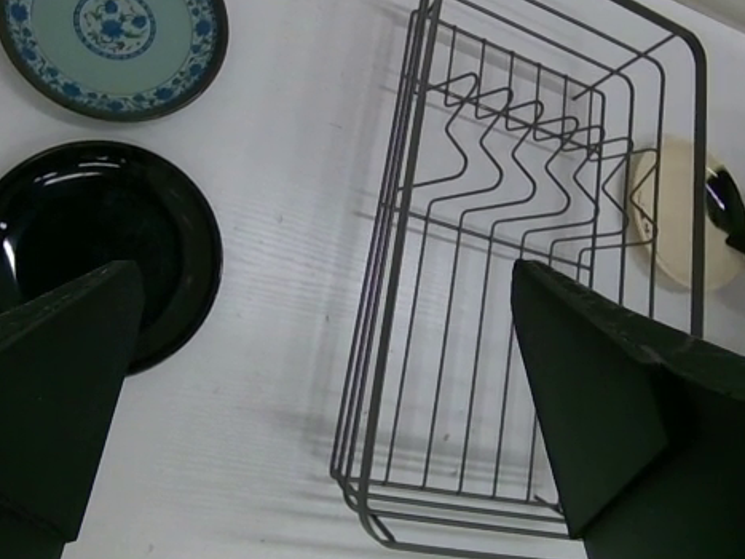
How far do the fingertips need to slide left or right to match up with the teal plate @ (109, 13)?
1. right 6.2 inches 2. left 6.2 inches
-> 2.
How much do the fingers need to go left or right to get in line with the black plate @ (83, 205)?
1. left 6.4 inches 2. right 6.4 inches
-> 1.
would 20 inches of forward travel leave the gripper short of the teal plate @ (109, 13)
1. Yes 2. No
-> 2.
Approach-axis distance from fingertips to the black plate @ (83, 205), please.
1. 2.8 inches 2. 1.8 inches 3. 6.7 inches 4. 4.3 inches
-> 3.
